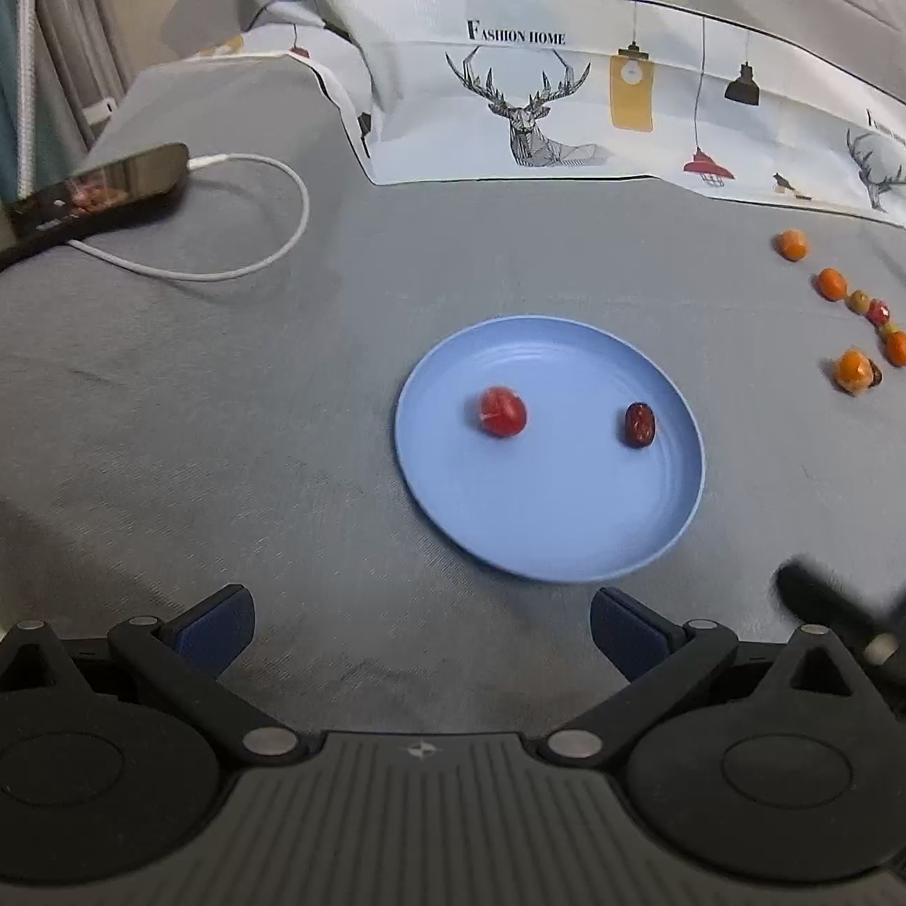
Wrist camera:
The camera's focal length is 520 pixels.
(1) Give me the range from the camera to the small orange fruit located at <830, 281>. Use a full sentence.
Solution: From where the picture was taken, the small orange fruit located at <830, 281> is about 0.409 meters away.
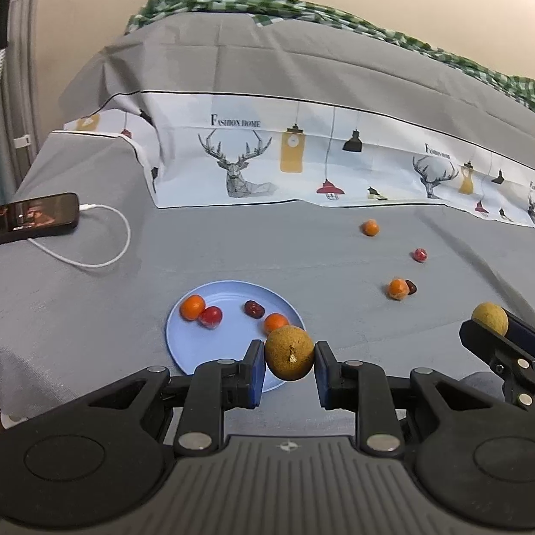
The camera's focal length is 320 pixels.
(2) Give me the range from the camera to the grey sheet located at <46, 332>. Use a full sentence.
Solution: From where the picture was taken, the grey sheet located at <46, 332> is about 0.240 meters away.
